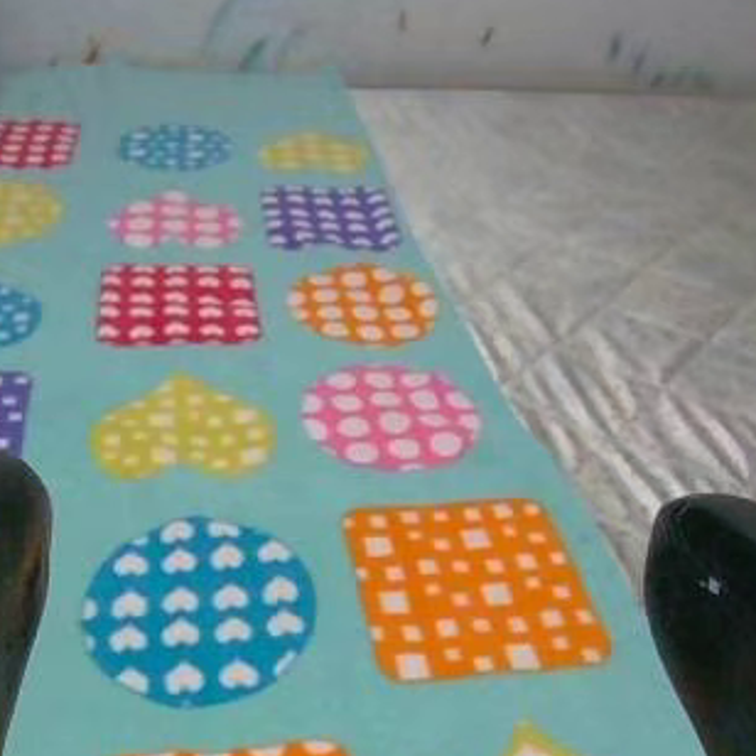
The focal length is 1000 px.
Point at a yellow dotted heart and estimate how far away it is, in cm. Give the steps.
Location: (192, 423)
Opposite edges: (93, 428), (270, 424)
Size in the image = sqrt((270 - 93)^2 + (428 - 424)^2) = 177 px
True size ≈ 12.5 cm
Depth = focal length * true size / size in the image = 1000 * 12.5 / 177 = 70.6 cm
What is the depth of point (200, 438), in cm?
70.0
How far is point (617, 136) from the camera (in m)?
1.24
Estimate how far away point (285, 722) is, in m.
0.51
